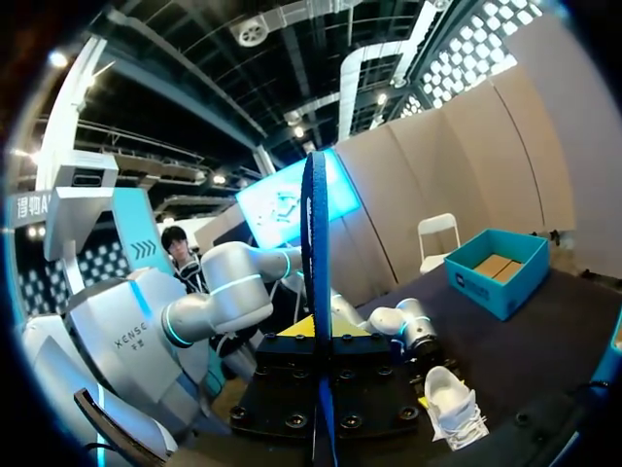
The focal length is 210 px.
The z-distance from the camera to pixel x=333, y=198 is 191 centimetres.
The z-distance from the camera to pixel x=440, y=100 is 338 centimetres.
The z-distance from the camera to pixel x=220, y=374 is 193 centimetres.
